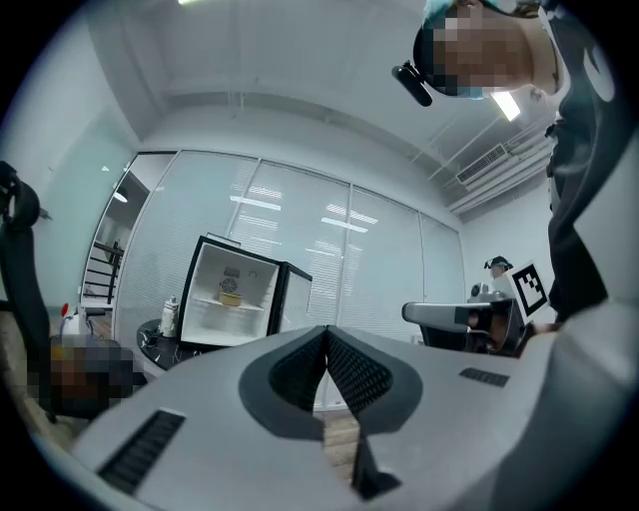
> What's the distance from my viewpoint to the open black fridge located at [291, 300]? Give it in millimeters. Format: JSON
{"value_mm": 801}
> What's the camera depth reading for pixel [207, 292]? Give it in millimeters. Format: JSON
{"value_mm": 682}
> Pixel [378, 169] or pixel [214, 250]: which one is nearer the camera? Format: JSON
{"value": "pixel [214, 250]"}
> Looking at this photo, what's the depth of the small yellow container located at [230, 298]? Give it in millimeters. Format: JSON
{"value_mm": 616}
